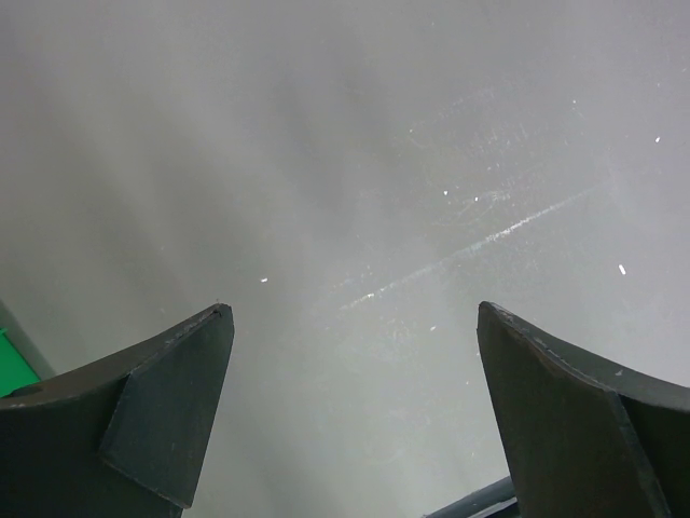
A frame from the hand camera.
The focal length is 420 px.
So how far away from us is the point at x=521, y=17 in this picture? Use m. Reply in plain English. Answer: The estimated depth of the point at x=521, y=17 from the camera is 0.253 m.
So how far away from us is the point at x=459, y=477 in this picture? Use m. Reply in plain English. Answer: The estimated depth of the point at x=459, y=477 from the camera is 0.324 m.
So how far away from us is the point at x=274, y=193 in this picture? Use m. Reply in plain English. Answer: The estimated depth of the point at x=274, y=193 from the camera is 0.262 m.
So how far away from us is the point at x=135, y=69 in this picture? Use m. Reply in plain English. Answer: The estimated depth of the point at x=135, y=69 from the camera is 0.239 m.
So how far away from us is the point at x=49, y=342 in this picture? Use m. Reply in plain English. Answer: The estimated depth of the point at x=49, y=342 from the camera is 0.268 m.
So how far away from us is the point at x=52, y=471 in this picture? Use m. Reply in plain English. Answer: The estimated depth of the point at x=52, y=471 from the camera is 0.063 m.
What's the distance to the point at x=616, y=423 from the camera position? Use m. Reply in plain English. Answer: The distance between the lens and the point at x=616, y=423 is 0.069 m.
